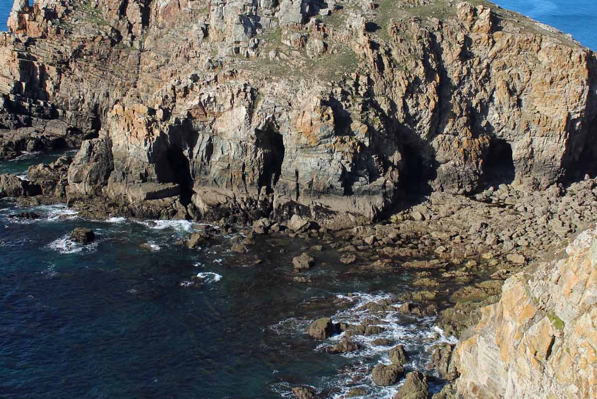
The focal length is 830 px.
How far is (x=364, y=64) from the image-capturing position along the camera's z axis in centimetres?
7462

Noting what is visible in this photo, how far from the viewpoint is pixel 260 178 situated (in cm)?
7334

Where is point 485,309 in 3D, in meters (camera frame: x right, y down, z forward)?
(10.75, 6.28, 47.91)

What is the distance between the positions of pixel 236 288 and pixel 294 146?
15476 millimetres

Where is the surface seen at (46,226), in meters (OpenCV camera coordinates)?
(-21.54, 2.27, 71.36)

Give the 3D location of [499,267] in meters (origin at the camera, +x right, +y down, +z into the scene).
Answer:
(14.95, 5.01, 61.79)

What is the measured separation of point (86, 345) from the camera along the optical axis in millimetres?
53786

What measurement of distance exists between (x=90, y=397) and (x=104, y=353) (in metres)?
4.80

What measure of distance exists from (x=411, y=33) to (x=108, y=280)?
35.5 m

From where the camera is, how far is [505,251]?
211 ft

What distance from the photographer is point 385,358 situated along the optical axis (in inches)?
2052

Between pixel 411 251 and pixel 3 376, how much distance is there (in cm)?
3093

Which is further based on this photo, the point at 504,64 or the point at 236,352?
the point at 504,64

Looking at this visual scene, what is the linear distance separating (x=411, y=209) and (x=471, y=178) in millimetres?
7427

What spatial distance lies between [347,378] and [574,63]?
38837mm

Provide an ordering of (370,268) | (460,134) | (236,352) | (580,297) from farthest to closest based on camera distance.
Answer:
(460,134), (370,268), (236,352), (580,297)

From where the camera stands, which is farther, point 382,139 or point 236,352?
point 382,139

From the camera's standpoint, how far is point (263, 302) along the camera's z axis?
194 feet

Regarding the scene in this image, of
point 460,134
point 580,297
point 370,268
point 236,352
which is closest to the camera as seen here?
point 580,297

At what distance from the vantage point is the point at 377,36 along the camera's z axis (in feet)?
251

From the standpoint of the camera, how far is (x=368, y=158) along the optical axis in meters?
71.0

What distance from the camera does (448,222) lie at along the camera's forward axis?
68984 millimetres
